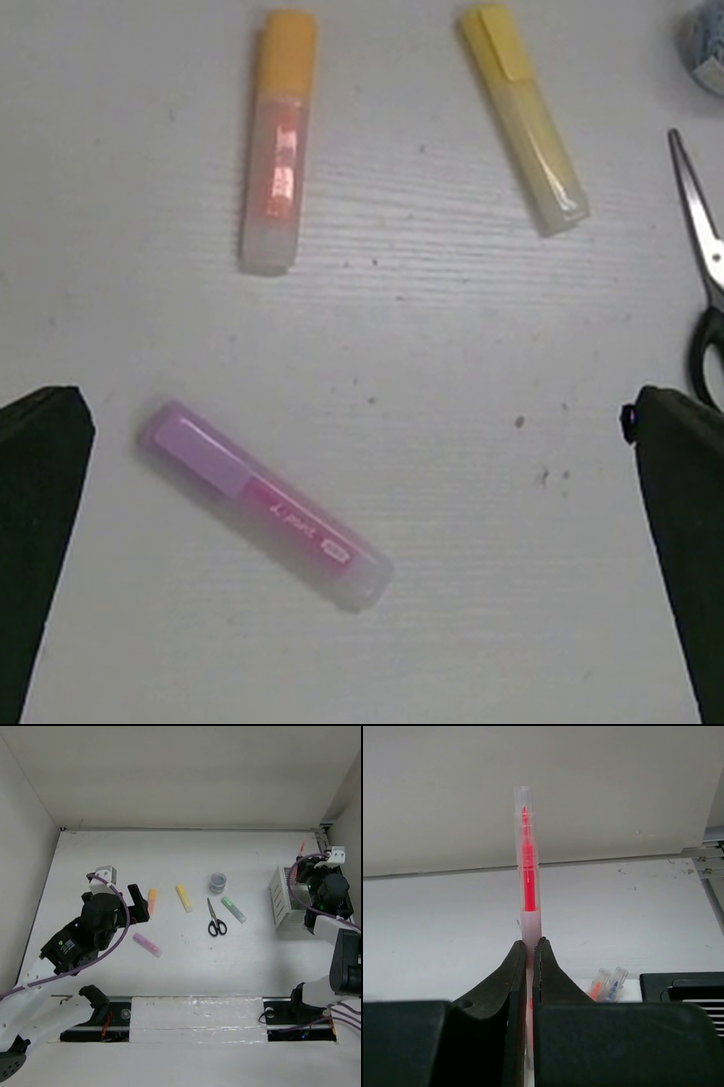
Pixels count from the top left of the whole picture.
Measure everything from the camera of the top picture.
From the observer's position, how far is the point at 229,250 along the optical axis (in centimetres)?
39.5

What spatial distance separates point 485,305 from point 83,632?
0.219 metres

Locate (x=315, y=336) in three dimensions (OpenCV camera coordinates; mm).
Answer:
(-20, -11, 400)

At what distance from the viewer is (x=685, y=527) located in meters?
0.126

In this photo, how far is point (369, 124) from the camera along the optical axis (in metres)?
0.421

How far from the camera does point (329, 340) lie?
1.315ft

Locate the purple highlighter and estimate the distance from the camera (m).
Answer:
(264, 506), 0.372 m

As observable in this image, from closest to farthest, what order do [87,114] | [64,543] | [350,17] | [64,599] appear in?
[64,543]
[64,599]
[87,114]
[350,17]

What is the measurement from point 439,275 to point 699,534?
0.304m

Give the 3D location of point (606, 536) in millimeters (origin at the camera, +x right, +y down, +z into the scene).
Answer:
(113, 80, 420)

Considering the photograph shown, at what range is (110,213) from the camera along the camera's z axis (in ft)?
1.262

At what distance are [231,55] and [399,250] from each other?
117 mm

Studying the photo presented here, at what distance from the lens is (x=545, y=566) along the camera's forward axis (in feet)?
1.347

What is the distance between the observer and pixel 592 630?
41.2 centimetres

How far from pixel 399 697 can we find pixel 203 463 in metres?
0.127

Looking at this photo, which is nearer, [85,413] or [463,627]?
[85,413]

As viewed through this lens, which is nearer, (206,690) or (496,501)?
(206,690)

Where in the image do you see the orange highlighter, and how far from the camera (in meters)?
(277,142), 0.394 meters

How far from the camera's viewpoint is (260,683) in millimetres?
373
